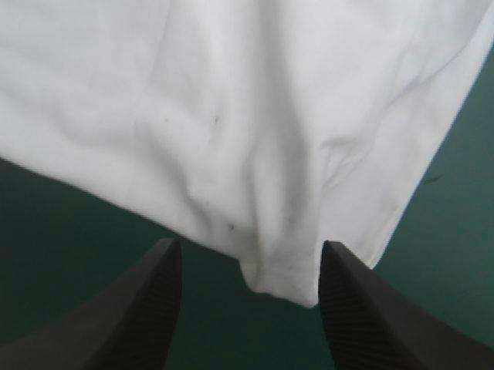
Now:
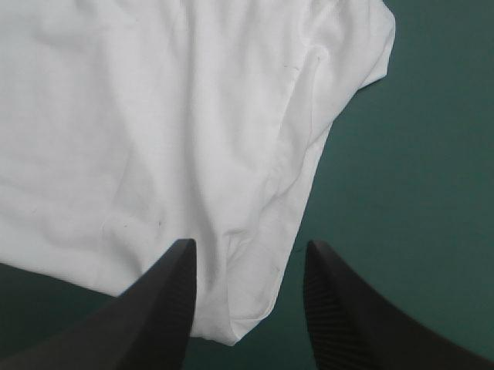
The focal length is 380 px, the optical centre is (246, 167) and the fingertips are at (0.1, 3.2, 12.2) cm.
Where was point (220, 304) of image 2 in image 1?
[303, 255]
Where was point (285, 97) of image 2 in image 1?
out of view
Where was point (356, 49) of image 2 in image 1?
out of view
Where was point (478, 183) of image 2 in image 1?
out of view
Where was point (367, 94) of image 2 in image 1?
out of view
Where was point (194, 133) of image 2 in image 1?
out of view
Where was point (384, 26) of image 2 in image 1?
out of view
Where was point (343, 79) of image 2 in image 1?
out of view
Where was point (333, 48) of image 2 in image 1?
out of view
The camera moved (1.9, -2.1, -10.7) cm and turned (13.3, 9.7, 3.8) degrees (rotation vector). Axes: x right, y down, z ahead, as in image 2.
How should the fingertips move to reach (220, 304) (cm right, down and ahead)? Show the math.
Match in image 1: (303, 255)
Lens distortion: small
Without the rotation = (303, 255) rotated by (-13.3, -9.7, -3.8) degrees = (249, 351)
Parallax in y = 351 - 304 = 47 px
Pixels from centre = 351 - 167 = 184 px
Depth = (focal length × move down - pixels from centre × move ahead) / parallax = (380 × (-2.1) - 184 × (-10.7)) / 47 = (-798 - (-1968.8)) / 47 = 1170.8 / 47 = 24.9 cm
Right of the camera = (x - centre x) × depth / focal length = (220 - 246) × 24.9 / 380 = -1.7 cm
Down from the camera = (y - centre y) × depth / focal length = (304 - 167) × 24.9 / 380 = 9.0 cm
Offset = (right, down, depth) - fingertips = (-1.7, 9.0, 24.9) - (0.1, 3.2, 12.2) = (-1.8, 5.8, 12.7) cm
Between the fingers? no
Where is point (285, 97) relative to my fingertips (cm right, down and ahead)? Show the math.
Match in image 1: out of view, so can't triangulate
Estimated depth ≈ 27.9 cm
Right of the camera = (x - centre x) × depth / focal length = (285 - 246) × 27.9 / 380 = 2.9 cm
Down from the camera = (y - centre y) × depth / focal length = (97 - 167) × 27.9 / 380 = -5.1 cm
Offset = (right, down, depth) - fingertips = (2.9, -5.1, 27.9) - (0.1, 3.2, 12.2) = (2.8, -8.3, 15.7) cm
Between the fingers? no
